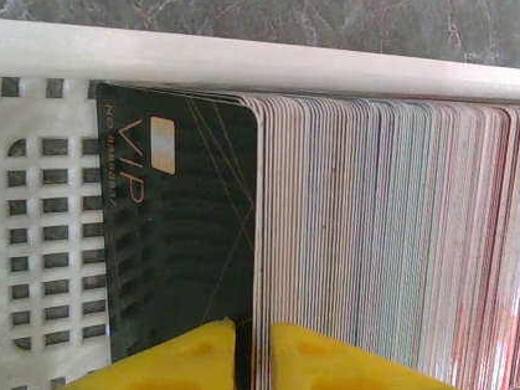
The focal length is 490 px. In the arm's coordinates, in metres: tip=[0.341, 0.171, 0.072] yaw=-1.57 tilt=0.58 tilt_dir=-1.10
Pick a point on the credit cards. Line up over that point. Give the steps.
Credit cards: at (415, 242)
Spot straight below the gripper: (260, 346)
Error right in the image ≈ 0.037 m
Error up in the image ≈ 0.014 m
Image right, in the arm's axes = (cos(yaw), sin(yaw)) = (cos(-1.57), sin(-1.57)) = (0.001, -1.000)
Image up, in the arm's axes = (-sin(yaw), cos(yaw)) = (1.000, 0.001)
Move = error right × image right + error up × image up = 0.037 × (0.001, -1.000) + 0.014 × (1.000, 0.001) = (0.014, -0.037) m
Target = tip + move = (0.341, 0.171) + (0.014, -0.037) = (0.355, 0.134) m
Length of the move = √(0.014² + (-0.037)²) = 0.040 m
Lined up before the move (within 0.02 m)? 0.040 ≥ 0.02, so no
